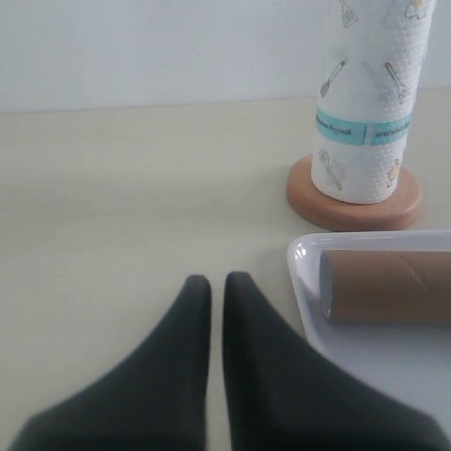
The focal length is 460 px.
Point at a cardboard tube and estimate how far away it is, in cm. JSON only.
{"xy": [370, 287], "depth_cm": 30.7}
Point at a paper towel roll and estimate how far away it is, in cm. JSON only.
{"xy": [374, 42], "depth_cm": 33.6}
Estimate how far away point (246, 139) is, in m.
0.583
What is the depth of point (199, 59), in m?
0.641
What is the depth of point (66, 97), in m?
0.649
